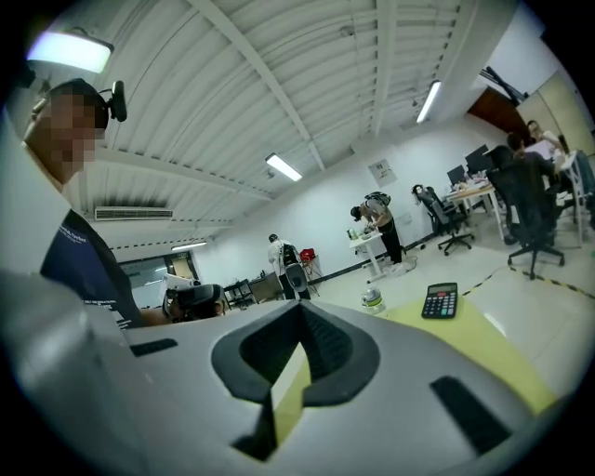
Operator: Determine whether the spot at pixel (244, 283) or the spot at pixel (189, 182) is closer to the camera.
Robot: The spot at pixel (189, 182)
Operator: Find the distance between the spot at pixel (238, 185) and the camera.
Robot: Approximately 2.73 m
Operator: I'd like to know the distance between the spot at pixel (238, 185) and the spot at pixel (329, 118).
Robot: Approximately 2.15 m
Operator: Need depth of the spot at pixel (241, 297) from the camera.
Robot: Approximately 4.14 m
Operator: Determine the additional camera distance of the spot at pixel (329, 118) over the spot at pixel (271, 122).
Robot: Approximately 0.29 m
Operator: Depth to the spot at pixel (322, 107), please.
Robot: Approximately 1.68 m
